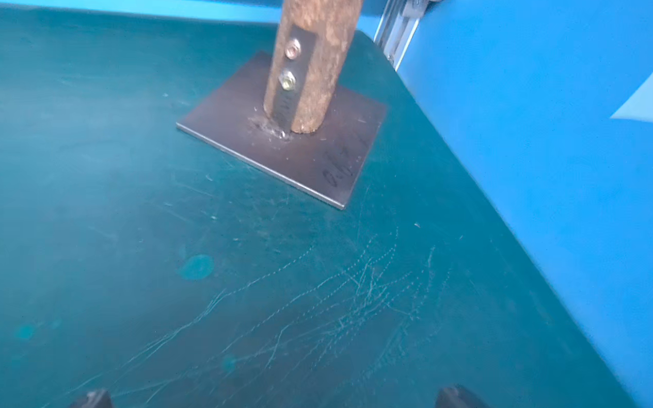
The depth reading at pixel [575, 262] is 0.307m.
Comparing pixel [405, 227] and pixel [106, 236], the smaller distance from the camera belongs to pixel [106, 236].
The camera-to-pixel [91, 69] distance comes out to 0.294m.
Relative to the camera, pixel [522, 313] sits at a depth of 0.263m.
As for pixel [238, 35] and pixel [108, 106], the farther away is pixel [238, 35].
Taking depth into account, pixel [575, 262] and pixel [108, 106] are 0.394m apart.
